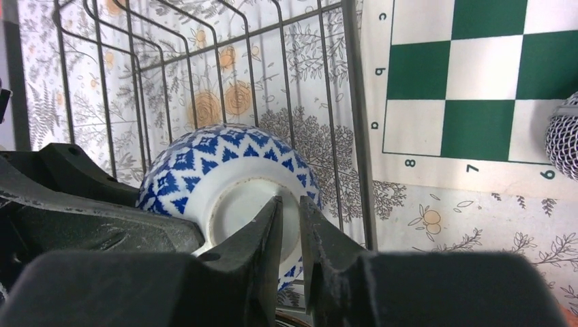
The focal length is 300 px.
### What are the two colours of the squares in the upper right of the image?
Green and white.

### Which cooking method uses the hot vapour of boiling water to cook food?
Steaming.

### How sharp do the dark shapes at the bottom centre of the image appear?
Blurred and out of focus.

### Between the checkerboard mat near x=477, y=82 and pixel x=61, y=116, which is further from where the shot was taken?
pixel x=61, y=116

### At what distance from the camera does pixel x=45, y=90 appear, in centimeters?
40.4 cm

### which of pixel x=204, y=180 and pixel x=310, y=146 does the camera see from farther away
pixel x=310, y=146

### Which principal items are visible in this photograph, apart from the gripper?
A patterned bowl, a wire rack, a chessboard and a floral cloth are visible.

